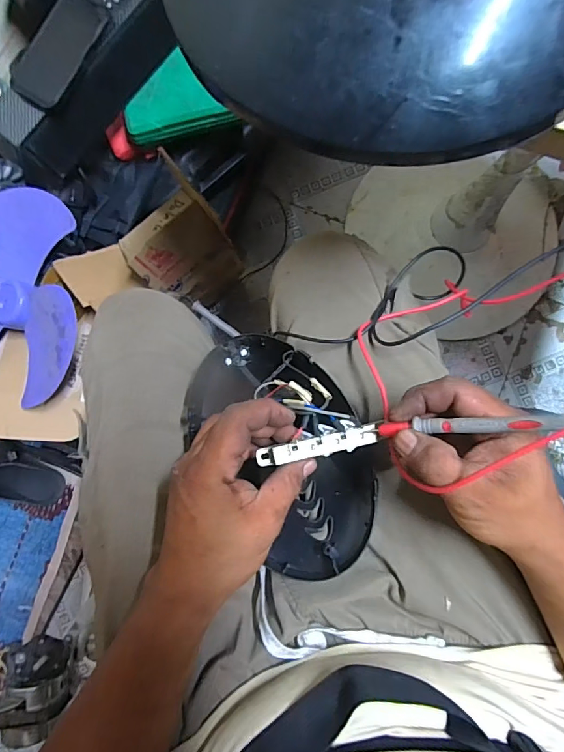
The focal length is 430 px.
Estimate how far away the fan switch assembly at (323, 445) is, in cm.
31.8
